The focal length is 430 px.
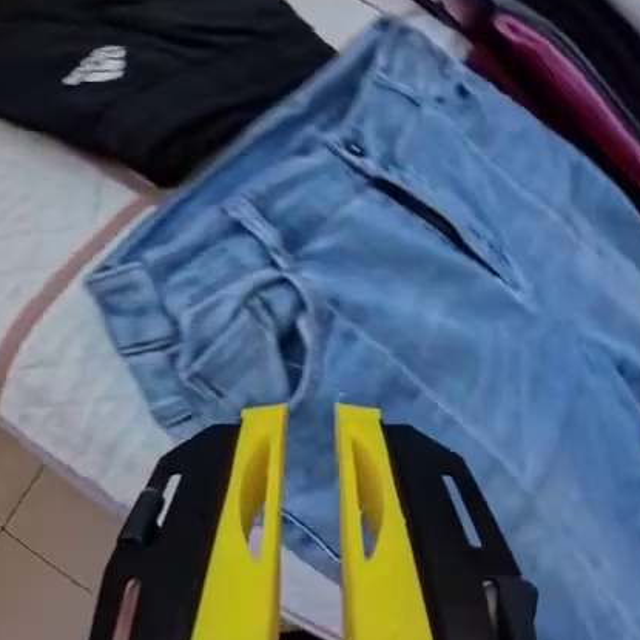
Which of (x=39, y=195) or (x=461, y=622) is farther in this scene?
(x=39, y=195)

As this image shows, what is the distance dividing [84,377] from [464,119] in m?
0.445

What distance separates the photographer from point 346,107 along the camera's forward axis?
377 millimetres

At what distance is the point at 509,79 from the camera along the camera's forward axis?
53.4 cm

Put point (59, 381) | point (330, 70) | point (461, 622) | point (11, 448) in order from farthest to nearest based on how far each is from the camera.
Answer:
point (11, 448) > point (330, 70) > point (59, 381) > point (461, 622)

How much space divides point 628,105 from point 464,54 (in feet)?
0.780

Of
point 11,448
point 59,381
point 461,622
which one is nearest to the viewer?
point 461,622

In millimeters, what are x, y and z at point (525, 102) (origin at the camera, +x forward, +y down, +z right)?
(545, -314, 283)

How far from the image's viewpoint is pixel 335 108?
367 millimetres

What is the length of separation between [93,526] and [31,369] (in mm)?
707

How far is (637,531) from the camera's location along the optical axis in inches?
14.74

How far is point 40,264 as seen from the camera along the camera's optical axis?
10.44 inches

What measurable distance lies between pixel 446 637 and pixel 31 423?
315 millimetres

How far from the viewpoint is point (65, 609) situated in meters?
0.682

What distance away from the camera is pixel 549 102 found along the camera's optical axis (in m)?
0.527

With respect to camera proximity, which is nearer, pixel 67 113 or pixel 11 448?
pixel 67 113

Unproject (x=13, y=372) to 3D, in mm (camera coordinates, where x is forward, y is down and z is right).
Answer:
(255, 27, -213)

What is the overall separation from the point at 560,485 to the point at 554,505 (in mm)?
20

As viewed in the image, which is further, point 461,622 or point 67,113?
point 67,113

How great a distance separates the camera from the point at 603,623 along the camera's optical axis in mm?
330

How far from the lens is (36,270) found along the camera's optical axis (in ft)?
0.863

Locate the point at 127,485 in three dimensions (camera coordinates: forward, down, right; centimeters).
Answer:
(27.6, 11.4, -14.0)

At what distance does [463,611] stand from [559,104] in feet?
2.142
